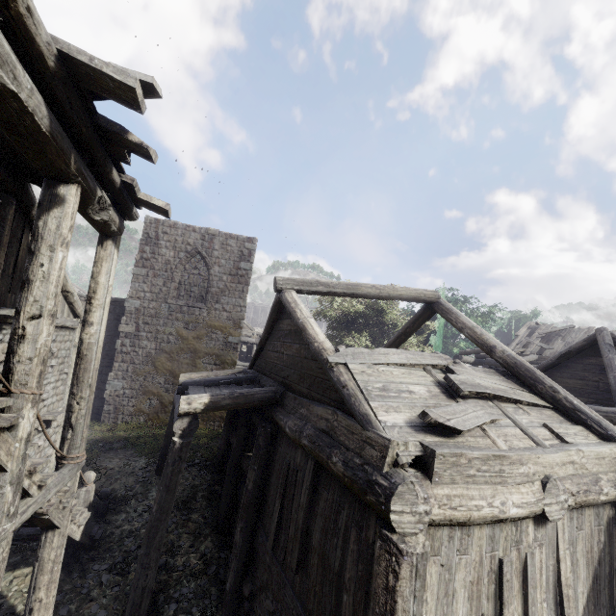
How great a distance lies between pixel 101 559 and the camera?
7664mm

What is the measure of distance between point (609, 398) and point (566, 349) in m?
2.40

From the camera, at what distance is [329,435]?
16.3 feet

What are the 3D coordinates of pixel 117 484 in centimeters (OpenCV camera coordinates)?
(-623, 579, 1009)

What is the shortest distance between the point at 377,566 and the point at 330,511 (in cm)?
126

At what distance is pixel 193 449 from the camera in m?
13.1

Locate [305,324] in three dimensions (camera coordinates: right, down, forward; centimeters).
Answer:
(-5, 36, 654)

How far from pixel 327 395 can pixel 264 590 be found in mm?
4086

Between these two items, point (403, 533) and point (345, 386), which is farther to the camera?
point (345, 386)

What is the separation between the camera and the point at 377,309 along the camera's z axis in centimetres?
2594

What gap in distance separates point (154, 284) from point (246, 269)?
16.1ft

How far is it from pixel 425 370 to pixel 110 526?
378 inches

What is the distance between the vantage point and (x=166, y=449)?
10.8 metres

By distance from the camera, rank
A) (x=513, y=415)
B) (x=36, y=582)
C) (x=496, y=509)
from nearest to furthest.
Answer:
(x=496, y=509) < (x=513, y=415) < (x=36, y=582)

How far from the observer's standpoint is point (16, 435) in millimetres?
4027

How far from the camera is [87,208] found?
17.0 feet

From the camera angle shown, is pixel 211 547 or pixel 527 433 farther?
pixel 211 547

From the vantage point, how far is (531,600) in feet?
13.0

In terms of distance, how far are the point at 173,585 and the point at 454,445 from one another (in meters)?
7.63

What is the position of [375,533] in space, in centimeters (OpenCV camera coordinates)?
(79, 263, 359)

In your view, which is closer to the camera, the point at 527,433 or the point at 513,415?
the point at 527,433

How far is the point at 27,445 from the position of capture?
13.6ft

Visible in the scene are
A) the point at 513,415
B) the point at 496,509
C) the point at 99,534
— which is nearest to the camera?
the point at 496,509
